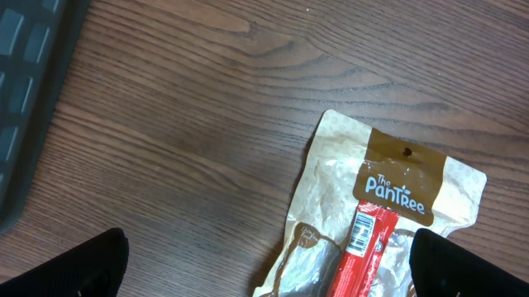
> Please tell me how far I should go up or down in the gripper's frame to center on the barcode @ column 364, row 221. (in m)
Down 0.071 meters.
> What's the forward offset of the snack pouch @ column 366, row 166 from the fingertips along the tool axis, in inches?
4.7 inches.
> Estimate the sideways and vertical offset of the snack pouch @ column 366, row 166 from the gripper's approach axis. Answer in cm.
Right 8.3 centimeters, down 3.7 centimeters.
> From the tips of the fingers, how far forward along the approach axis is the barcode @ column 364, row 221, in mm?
93 millimeters.
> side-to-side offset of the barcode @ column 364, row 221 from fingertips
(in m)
Right 0.079 meters.
